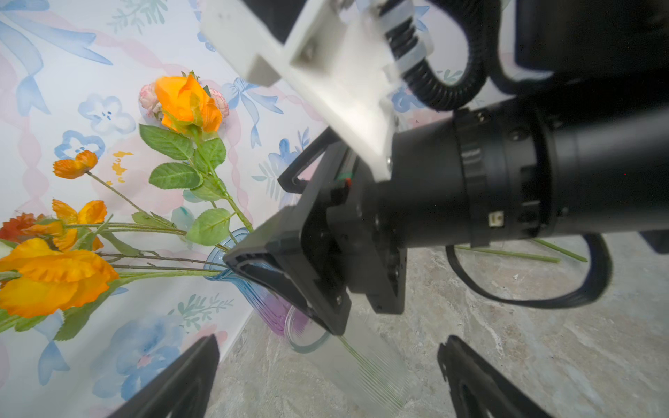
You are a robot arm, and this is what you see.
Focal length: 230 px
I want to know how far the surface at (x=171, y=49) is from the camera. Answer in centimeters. 50.3
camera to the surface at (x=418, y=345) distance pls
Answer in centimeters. 36.1
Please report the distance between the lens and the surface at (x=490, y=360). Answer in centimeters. 30.6
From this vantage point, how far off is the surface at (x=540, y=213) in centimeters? 8.4
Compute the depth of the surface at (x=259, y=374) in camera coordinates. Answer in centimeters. 47.2
